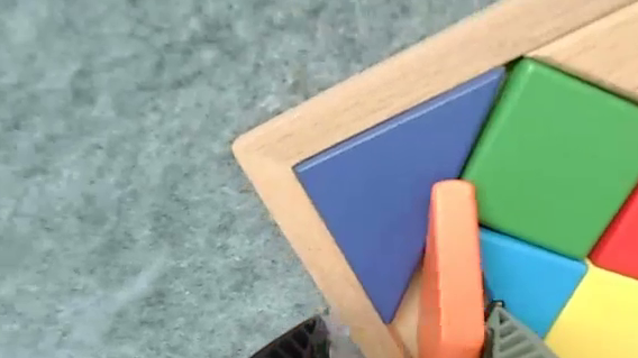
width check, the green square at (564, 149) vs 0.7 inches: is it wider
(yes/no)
Yes
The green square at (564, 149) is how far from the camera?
10.7 centimetres or so.
